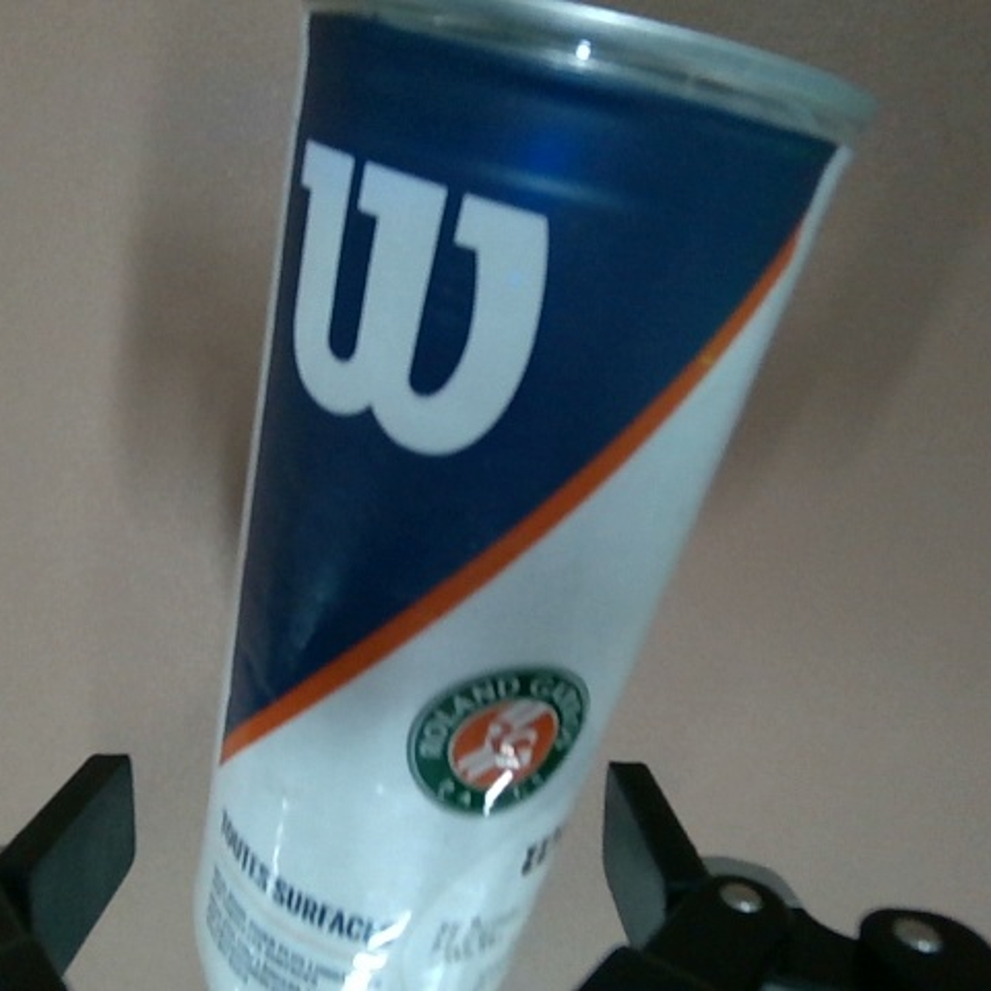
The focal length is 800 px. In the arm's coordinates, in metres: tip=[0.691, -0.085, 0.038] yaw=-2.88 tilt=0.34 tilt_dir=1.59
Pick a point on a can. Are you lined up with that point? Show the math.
Can: at (554, 205)
Spot straight below the gripper: (371, 807)
Offset right in the image ~ 0.028 m
Offset up in the image ~ 0.118 m
Image right, in the arm's axes = (cos(yaw), sin(yaw)) = (cos(-2.88), sin(-2.88)) = (-0.966, -0.259)
Image up, in the arm's axes = (-sin(yaw), cos(yaw)) = (0.259, -0.966)
Move = offset right * image right + offset up * image up = 0.028 * (-0.966, -0.259) + 0.118 * (0.259, -0.966) = (0.004, -0.121) m
Target = tip + move = (0.691, -0.085) + (0.004, -0.121) = (0.695, -0.206) m
Distance to move = sqrt(0.004**2 + (-0.121)**2) = 0.121 m
Lined up (within 0.02 m)? 0.121 >= 0.02, so no
